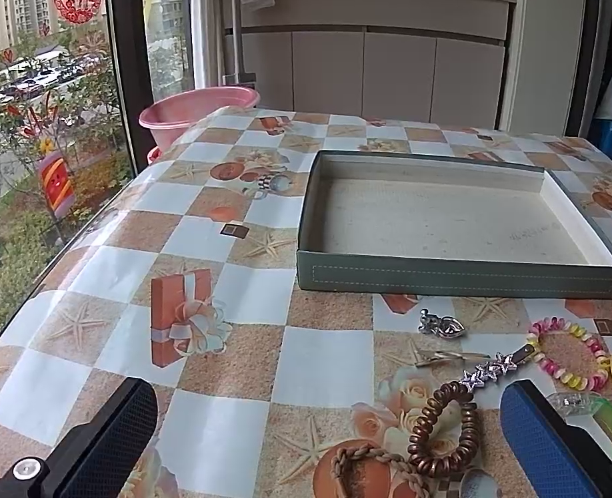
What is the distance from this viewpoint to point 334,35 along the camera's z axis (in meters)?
1.472

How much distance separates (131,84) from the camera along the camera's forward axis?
1.198 metres

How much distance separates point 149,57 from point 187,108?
0.800ft

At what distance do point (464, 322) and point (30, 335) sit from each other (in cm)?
33.4

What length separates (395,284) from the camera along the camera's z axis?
0.312 meters

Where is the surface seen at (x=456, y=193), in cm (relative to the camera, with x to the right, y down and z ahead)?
(17.3, -6.5, 45.0)

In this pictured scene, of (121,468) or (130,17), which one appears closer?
(121,468)

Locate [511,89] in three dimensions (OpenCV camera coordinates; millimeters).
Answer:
(800, -638, 1389)

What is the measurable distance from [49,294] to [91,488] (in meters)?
0.293

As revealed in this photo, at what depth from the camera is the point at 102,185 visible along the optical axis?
1.180m

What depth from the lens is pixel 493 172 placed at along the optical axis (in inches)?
18.06

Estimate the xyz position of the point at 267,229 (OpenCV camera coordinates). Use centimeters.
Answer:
(-3.7, -1.8, 39.8)

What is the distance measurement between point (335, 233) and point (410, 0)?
1.381 m

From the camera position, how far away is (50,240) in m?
0.956

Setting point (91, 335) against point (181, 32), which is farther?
point (181, 32)

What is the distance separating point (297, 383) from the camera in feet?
0.819

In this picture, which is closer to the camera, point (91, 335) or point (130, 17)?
point (91, 335)

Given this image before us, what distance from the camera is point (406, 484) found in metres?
0.188

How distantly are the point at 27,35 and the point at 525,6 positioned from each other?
158.4 centimetres

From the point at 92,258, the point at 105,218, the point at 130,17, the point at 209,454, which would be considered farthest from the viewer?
the point at 130,17

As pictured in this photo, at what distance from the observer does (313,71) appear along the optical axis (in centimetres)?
157.3

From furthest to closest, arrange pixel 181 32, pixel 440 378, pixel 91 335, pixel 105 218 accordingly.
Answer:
1. pixel 181 32
2. pixel 105 218
3. pixel 91 335
4. pixel 440 378

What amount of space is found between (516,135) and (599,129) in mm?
1225
